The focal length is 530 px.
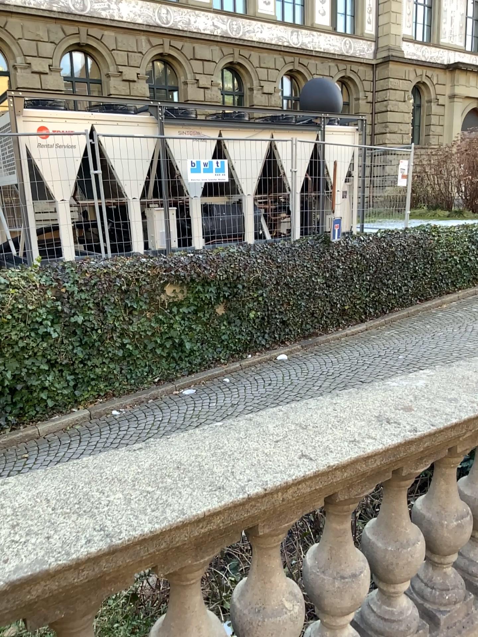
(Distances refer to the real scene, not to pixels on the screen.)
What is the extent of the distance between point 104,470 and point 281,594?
63cm

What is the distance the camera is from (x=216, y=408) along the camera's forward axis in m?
1.51

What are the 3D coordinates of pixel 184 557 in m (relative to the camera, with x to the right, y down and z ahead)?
(-0.12, 0.53, 1.14)

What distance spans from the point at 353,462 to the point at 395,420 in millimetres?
229

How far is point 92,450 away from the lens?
1.20 meters

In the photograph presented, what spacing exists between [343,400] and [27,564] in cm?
97

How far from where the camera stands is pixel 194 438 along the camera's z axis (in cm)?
126

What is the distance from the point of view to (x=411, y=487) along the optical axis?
5.82 feet

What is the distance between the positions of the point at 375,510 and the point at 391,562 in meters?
0.17

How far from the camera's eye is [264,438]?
1267 mm

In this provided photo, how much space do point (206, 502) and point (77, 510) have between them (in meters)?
0.24

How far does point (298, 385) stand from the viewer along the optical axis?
68.1 inches

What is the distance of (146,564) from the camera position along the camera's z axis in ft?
3.56

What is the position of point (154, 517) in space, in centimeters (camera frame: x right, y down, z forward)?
(-15, 37, 96)

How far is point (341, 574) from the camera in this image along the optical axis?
1.51 meters

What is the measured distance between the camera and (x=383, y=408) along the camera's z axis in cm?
148

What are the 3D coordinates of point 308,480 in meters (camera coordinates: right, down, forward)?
(0.16, 0.37, 1.17)
